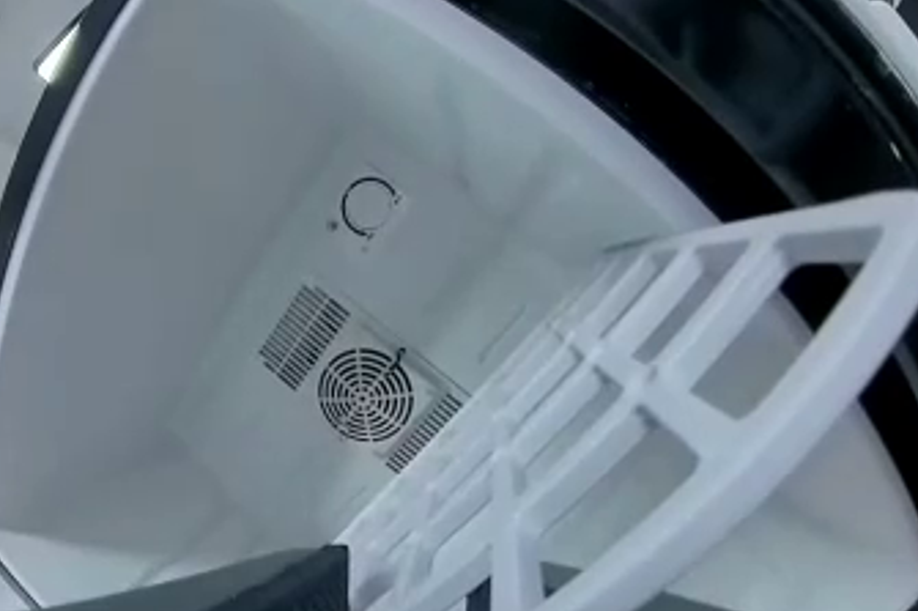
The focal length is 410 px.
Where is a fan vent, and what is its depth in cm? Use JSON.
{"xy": [365, 384], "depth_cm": 33.2}
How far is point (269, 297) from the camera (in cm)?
33.8
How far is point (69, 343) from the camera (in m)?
0.189
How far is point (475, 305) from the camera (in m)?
0.307
